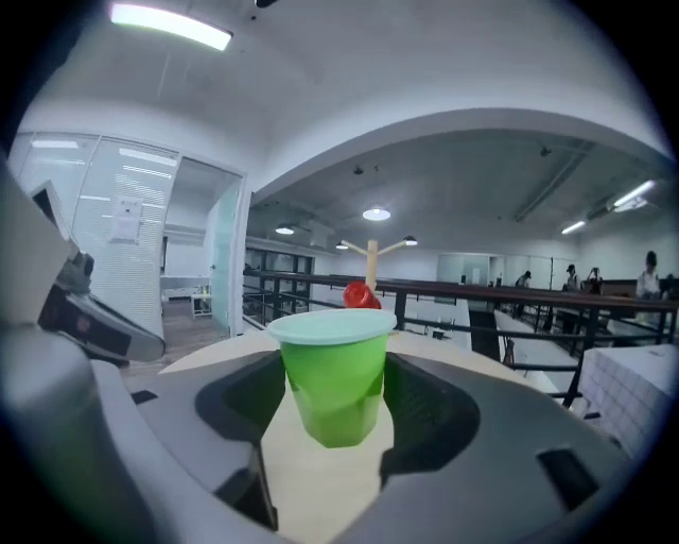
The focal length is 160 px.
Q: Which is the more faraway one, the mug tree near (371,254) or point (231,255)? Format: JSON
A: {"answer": "point (231,255)"}
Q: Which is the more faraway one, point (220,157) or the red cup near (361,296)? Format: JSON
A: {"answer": "point (220,157)"}
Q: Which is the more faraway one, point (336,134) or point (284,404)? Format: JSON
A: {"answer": "point (336,134)"}
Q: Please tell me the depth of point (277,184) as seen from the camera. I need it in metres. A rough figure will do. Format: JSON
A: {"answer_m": 1.8}
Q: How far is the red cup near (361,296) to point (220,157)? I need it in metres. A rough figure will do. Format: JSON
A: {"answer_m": 2.7}
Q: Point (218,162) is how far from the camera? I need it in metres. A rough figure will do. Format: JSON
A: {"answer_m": 1.5}
